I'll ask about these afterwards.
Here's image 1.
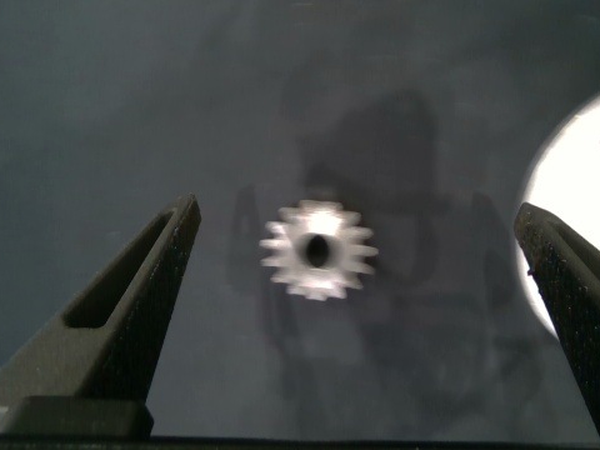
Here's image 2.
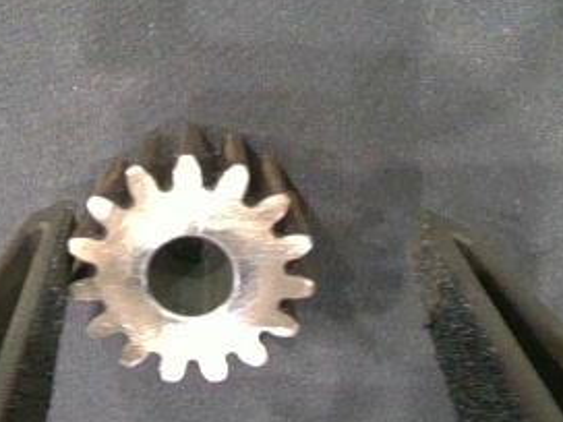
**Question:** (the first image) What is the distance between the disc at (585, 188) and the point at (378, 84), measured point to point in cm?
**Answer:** 9.7 cm

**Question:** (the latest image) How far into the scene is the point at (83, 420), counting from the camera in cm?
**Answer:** 14.6 cm

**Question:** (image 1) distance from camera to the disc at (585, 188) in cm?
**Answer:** 16.2 cm

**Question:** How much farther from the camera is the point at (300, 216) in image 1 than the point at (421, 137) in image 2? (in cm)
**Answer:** 2.9 cm

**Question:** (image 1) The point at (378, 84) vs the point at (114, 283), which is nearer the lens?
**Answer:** The point at (114, 283)

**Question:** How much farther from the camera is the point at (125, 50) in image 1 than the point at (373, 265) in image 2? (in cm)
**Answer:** 4.1 cm

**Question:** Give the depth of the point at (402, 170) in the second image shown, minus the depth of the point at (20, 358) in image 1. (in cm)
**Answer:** 6.2 cm

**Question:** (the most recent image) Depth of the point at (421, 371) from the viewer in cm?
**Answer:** 14.9 cm

